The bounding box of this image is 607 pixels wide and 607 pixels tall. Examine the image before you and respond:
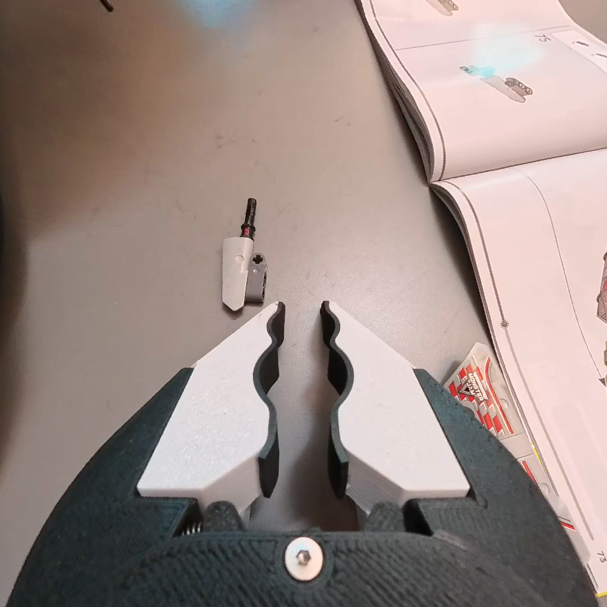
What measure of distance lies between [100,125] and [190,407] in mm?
196

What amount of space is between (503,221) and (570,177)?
43mm

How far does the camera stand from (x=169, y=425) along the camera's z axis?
2.88 inches

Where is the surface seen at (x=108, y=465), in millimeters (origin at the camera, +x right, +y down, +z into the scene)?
(-41, 34, 64)

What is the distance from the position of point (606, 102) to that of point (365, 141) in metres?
0.125

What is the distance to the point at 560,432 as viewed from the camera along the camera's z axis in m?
0.134

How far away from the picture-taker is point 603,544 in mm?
118

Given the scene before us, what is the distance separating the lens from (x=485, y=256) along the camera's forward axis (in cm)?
15.3

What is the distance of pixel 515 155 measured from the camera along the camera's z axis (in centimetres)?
18.0

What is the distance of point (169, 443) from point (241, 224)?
127 mm

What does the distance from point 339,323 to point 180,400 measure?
0.059 metres

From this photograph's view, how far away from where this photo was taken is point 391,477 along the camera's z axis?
0.062 meters

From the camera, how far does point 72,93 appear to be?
0.207 metres

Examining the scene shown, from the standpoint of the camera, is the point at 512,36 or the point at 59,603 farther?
the point at 512,36

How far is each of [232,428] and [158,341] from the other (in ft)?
0.309

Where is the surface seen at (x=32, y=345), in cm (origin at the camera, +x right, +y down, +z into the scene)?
(-12.7, 2.1, 14.9)

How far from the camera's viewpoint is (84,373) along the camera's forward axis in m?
0.145

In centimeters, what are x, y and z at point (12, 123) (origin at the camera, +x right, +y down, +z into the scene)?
(-16.9, -10.2, 19.8)

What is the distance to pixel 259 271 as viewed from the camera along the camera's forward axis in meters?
0.159
